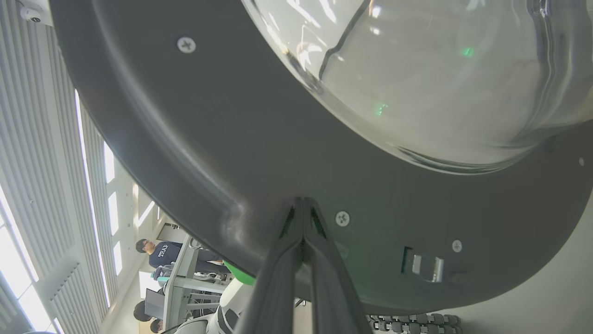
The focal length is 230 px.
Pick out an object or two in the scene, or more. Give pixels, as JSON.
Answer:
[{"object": "person", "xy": [163, 253]}]

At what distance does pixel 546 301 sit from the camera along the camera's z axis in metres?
0.366

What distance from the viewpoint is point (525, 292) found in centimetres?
40.3
